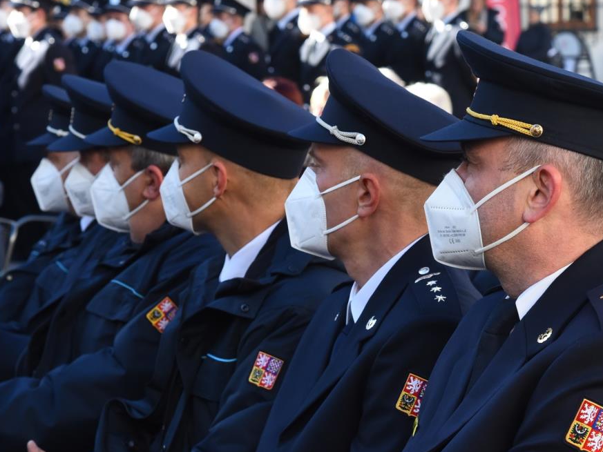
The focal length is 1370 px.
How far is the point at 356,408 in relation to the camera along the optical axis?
2.86 m

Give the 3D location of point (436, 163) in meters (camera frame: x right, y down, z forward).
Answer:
(0.31, -0.14, 3.12)

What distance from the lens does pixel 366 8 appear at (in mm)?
13650

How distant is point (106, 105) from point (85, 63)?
9.12 m

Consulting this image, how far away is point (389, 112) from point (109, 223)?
1829 millimetres

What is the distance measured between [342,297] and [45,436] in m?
1.20

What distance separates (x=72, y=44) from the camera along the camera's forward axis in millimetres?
14673

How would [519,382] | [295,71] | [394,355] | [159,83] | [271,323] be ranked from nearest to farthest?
[519,382] < [394,355] < [271,323] < [159,83] < [295,71]

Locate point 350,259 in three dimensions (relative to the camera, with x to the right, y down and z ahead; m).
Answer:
(0.11, 0.08, 3.19)

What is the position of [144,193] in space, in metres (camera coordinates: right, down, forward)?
(-0.53, -0.11, 4.62)

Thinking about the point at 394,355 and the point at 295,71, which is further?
the point at 295,71

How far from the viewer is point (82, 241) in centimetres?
534

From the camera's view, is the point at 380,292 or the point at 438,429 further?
the point at 380,292

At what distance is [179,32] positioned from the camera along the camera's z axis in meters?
14.0

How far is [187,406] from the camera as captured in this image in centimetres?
354

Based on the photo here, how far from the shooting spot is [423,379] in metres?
2.78

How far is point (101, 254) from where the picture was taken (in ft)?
16.4

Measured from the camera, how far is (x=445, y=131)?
8.42 ft

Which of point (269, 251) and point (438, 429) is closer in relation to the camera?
point (438, 429)

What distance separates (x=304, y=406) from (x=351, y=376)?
150mm

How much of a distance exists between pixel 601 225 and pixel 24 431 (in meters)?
2.07

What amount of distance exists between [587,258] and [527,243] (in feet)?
0.37

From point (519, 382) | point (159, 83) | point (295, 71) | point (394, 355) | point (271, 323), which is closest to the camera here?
point (519, 382)
